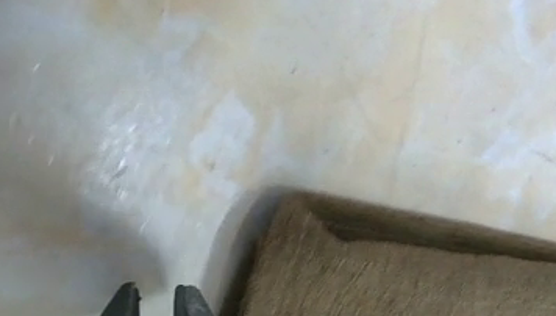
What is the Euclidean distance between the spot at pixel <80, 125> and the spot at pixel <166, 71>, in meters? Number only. 0.021
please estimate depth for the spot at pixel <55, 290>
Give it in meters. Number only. 0.137
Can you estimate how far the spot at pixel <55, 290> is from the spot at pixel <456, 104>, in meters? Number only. 0.113
